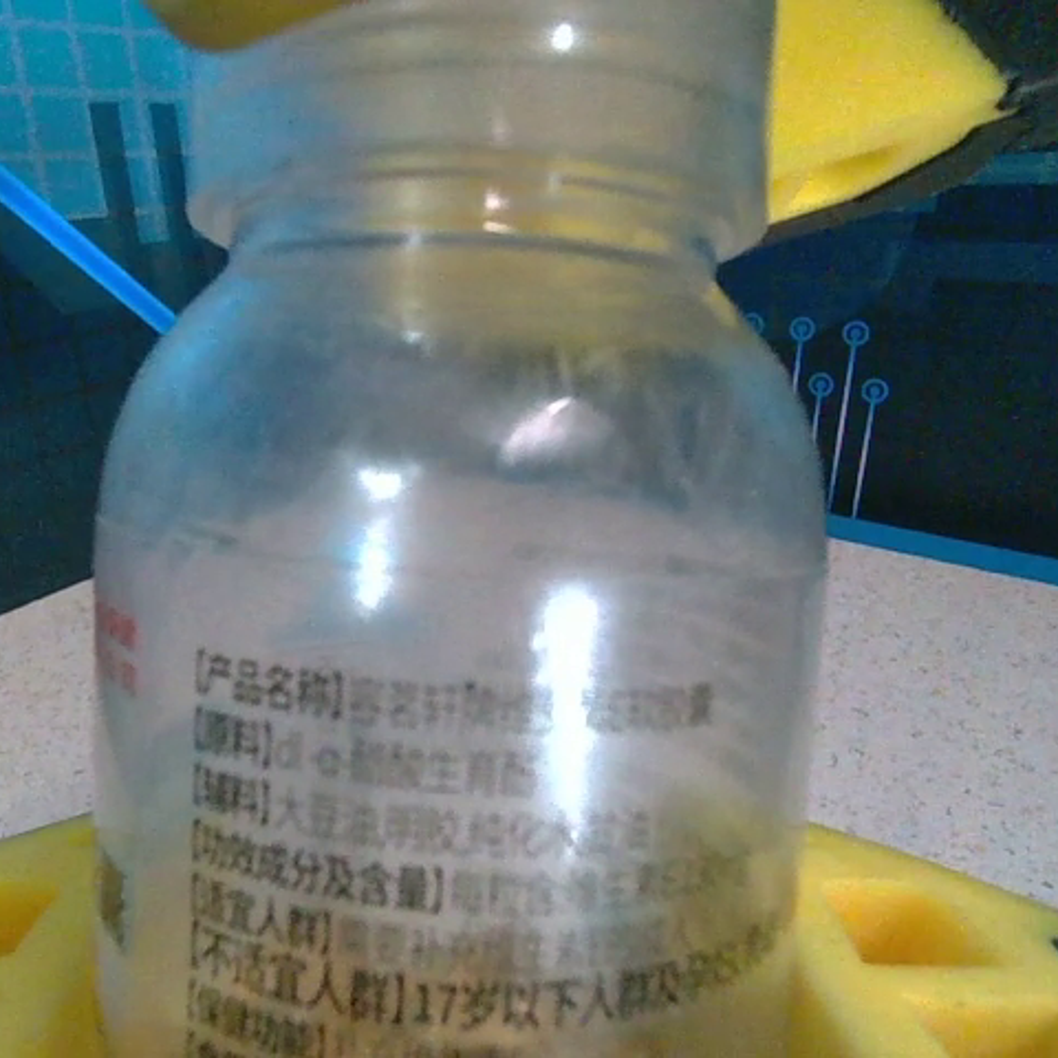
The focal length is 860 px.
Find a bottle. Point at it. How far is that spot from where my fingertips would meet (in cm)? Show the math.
Where the fingertips would meet: pixel (432, 843), depth ≈ 9.3 cm
Bottle: pixel (457, 574), depth ≈ 4.8 cm
Ahead = object depth - fingertip depth = 4.8 - 9.3 = -4.5 cm
Right of the fingertips ≈ 0.1 cm
Down from the fingertips ≈ -3.2 cm
Distance = sqrt(ahead^2 + right^2 + down^2) = sqrt((-4.5)^2 + 0.1^2 + (-3.2)^2) = 5.5 cm
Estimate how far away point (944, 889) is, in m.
0.069
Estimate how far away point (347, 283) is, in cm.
5.5
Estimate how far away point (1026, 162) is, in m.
0.507
